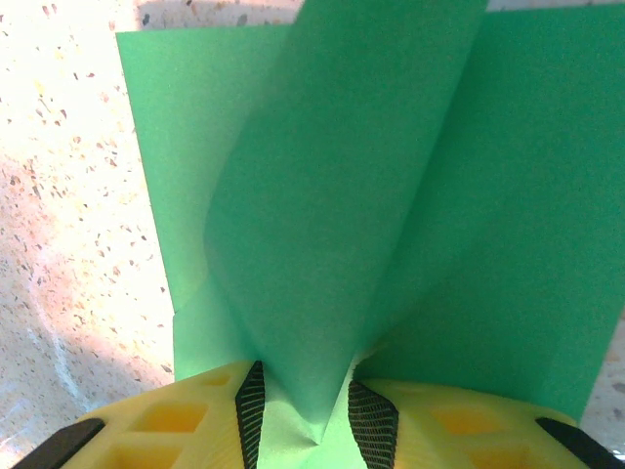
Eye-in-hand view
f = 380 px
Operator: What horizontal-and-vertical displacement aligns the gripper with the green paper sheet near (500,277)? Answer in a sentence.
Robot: Aiming the tool tip at the green paper sheet near (500,277) without moving forward requires 3.0 centimetres to the right and 3.8 centimetres up.
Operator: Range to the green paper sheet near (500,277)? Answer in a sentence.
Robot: From where the picture was taken, the green paper sheet near (500,277) is about 6.3 centimetres away.
